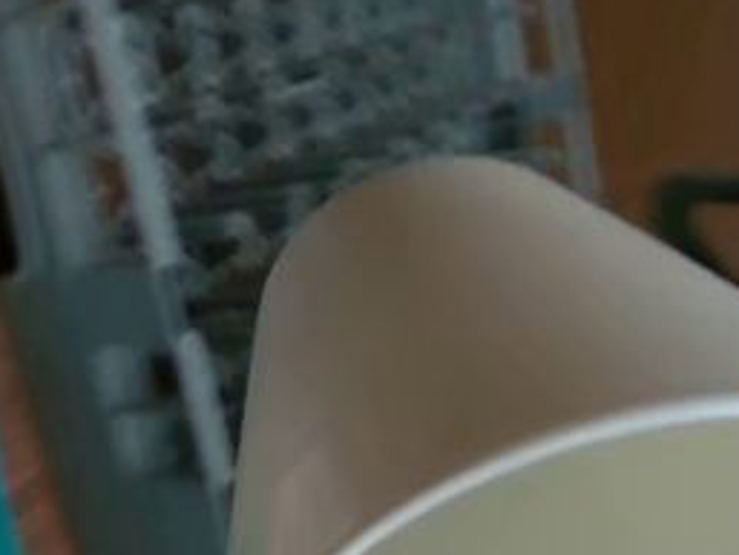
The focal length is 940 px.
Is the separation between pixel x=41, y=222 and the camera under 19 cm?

Nope

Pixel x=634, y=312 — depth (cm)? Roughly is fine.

9 cm

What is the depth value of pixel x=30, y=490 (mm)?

416 mm

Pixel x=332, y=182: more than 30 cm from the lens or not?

Yep

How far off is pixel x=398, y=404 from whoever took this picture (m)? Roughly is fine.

0.08 m

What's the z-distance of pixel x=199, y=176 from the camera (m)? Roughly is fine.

0.51 m

